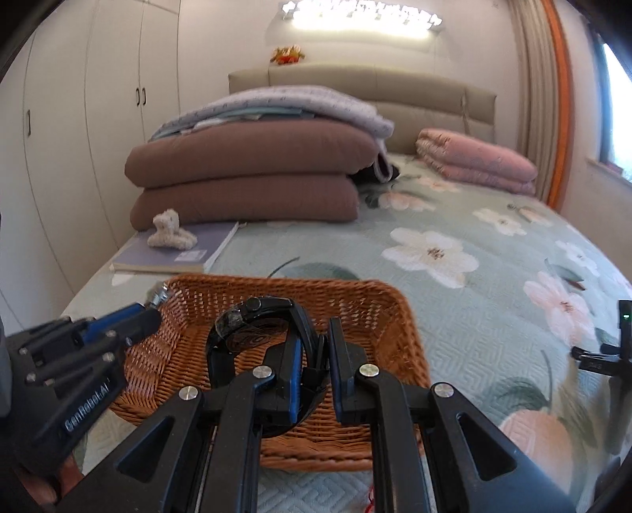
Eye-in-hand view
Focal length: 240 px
**What's the camera's distance to the spot at pixel [366, 246], in cm? Reply in plain English.**
The spot at pixel [366, 246] sits about 45.1 centimetres away.

**How far back from the lens is the spot at pixel [377, 244], in cm? Reply in plain English.**
Estimated at 46.0 centimetres.

**Tell me whether the spot at pixel [129, 299] is closer to the camera than the spot at pixel [318, 288].**
no

**Need the closer of the spot at pixel [501, 199] and the spot at pixel [269, 122] to the camera. Reply in plain English.**
Looks like the spot at pixel [269, 122].

